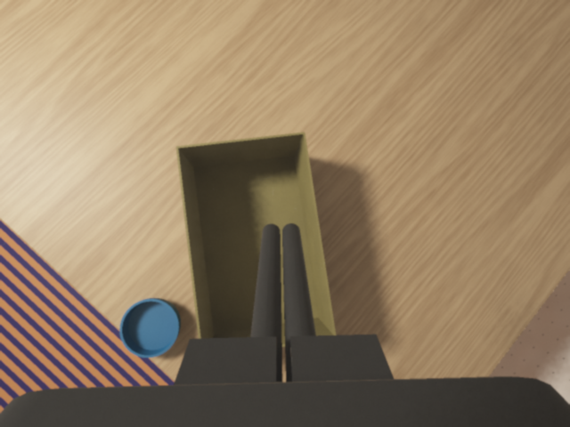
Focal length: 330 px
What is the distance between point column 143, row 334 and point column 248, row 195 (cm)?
17
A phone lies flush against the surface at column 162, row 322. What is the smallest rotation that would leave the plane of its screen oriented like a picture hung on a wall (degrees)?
90
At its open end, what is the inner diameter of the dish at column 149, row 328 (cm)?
5
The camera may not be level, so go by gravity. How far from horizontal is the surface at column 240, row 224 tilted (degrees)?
0
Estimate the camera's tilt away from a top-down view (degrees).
8
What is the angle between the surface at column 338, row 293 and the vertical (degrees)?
90
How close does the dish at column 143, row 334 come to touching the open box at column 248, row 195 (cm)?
3
